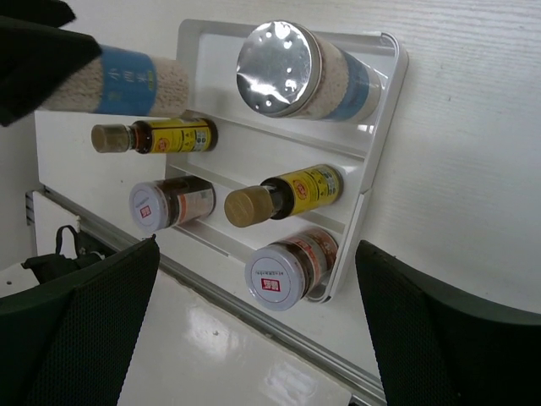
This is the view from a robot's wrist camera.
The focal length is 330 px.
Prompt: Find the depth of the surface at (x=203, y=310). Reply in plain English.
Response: Looking through the camera, the surface at (x=203, y=310) is about 0.527 metres away.

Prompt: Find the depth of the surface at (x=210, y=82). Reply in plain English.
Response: Looking through the camera, the surface at (x=210, y=82) is about 0.427 metres away.

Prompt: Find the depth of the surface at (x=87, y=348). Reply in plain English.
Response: Looking through the camera, the surface at (x=87, y=348) is about 0.091 metres away.

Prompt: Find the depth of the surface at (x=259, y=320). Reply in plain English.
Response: Looking through the camera, the surface at (x=259, y=320) is about 0.472 metres away.

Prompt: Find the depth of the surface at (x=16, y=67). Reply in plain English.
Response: Looking through the camera, the surface at (x=16, y=67) is about 0.215 metres away.

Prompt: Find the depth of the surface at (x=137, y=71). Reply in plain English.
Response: Looking through the camera, the surface at (x=137, y=71) is about 0.288 metres away.

